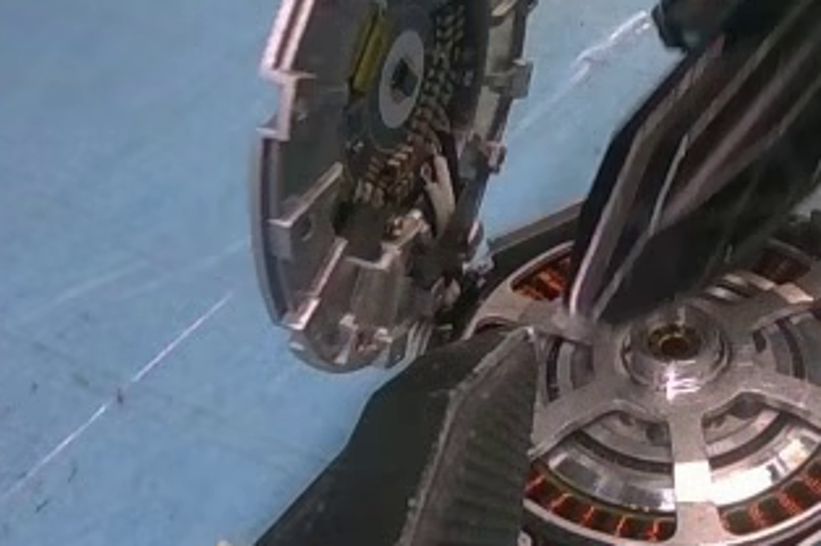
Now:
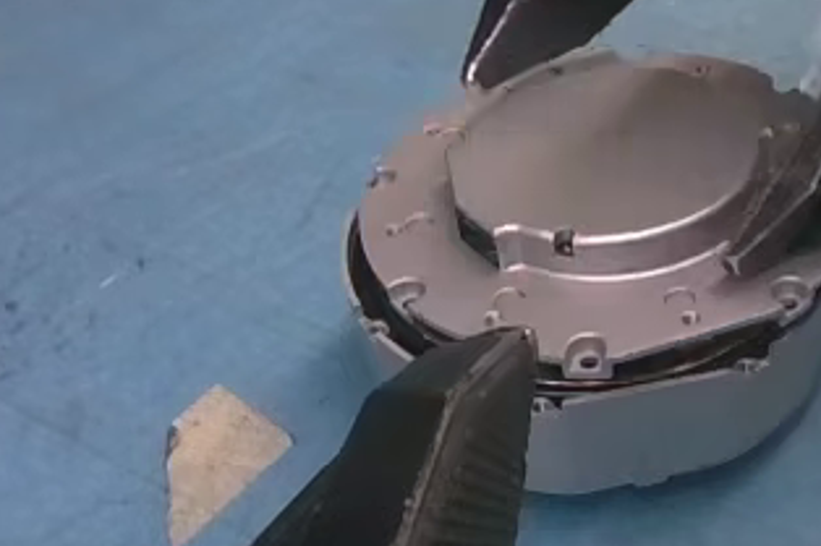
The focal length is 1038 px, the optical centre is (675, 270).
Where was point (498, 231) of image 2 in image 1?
moved
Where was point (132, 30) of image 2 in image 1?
[76, 117]
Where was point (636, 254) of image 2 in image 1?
moved
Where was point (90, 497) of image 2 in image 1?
out of view
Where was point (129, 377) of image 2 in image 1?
[124, 540]
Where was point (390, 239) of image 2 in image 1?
moved
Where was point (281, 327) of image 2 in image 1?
[283, 467]
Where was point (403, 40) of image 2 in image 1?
hidden
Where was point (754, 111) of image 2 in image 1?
moved
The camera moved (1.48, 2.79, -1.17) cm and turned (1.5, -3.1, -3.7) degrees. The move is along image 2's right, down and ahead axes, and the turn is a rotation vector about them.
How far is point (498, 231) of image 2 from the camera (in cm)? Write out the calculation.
In image 1: it moved, so can't triangulate
Depth by eye: about 17.1 cm
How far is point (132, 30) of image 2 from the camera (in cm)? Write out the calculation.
In image 1: (76, 117)
Lens distortion: too large to triangulate
Depth by eye: about 31.9 cm
